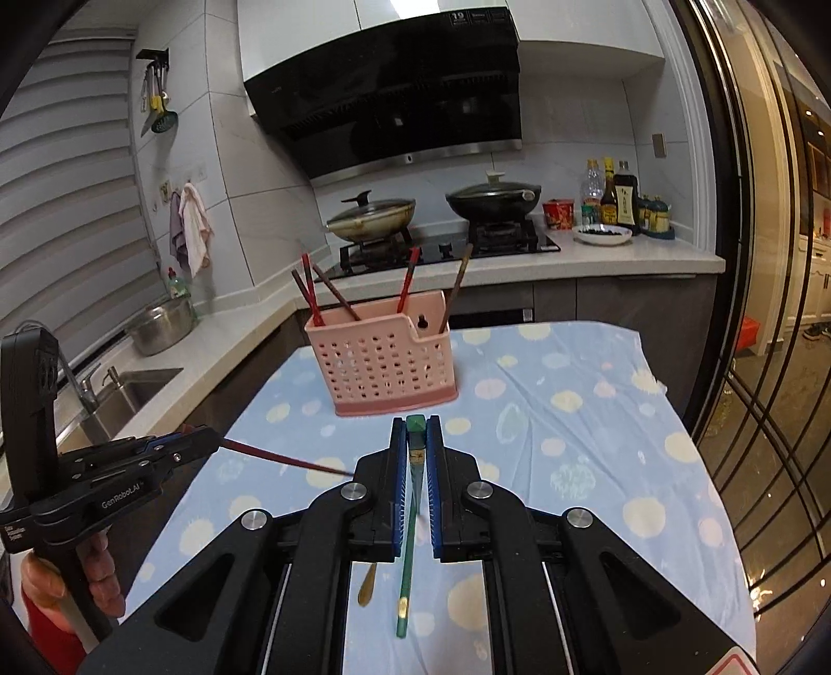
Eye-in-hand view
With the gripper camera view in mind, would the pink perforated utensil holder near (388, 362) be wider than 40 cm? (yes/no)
No
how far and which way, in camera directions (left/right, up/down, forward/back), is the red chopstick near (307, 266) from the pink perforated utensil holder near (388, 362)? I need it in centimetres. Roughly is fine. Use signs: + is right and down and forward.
[-12, -13, 0]
